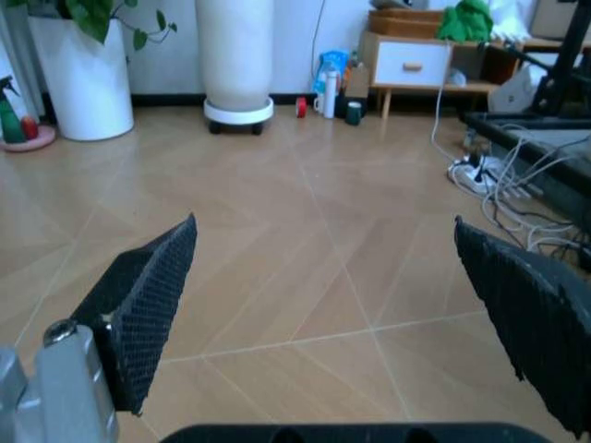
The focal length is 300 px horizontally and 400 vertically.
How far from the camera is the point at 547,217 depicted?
46.71 inches

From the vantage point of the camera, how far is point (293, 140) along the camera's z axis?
1651mm

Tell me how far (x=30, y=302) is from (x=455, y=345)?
107.2 centimetres

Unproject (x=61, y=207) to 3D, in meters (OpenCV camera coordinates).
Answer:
(-0.831, -0.036, 1.047)

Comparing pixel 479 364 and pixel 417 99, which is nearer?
pixel 479 364

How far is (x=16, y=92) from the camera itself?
4.363ft

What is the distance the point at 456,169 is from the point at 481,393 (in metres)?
0.961

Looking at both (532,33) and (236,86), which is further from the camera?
(532,33)

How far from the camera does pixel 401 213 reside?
116.7 centimetres

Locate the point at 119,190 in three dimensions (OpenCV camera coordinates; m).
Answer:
(-0.683, -0.088, 1.155)

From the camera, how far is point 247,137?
1637 millimetres

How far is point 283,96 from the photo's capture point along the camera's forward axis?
2.133m

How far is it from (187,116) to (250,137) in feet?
1.593

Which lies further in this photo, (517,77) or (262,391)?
(517,77)

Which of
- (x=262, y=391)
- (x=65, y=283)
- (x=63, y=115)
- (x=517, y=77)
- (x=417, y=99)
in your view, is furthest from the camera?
(x=417, y=99)

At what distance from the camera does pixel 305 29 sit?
78.83 inches

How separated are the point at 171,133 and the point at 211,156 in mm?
353

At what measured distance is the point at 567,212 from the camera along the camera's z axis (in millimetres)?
1199

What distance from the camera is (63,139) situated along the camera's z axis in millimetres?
1468

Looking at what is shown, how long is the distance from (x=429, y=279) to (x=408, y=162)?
2.414ft

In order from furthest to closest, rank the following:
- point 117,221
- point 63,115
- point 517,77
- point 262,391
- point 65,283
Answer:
point 517,77 > point 63,115 > point 117,221 > point 65,283 > point 262,391

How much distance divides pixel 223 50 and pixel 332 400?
1.289m

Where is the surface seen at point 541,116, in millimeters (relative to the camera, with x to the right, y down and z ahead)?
(1408, -443, 1679)
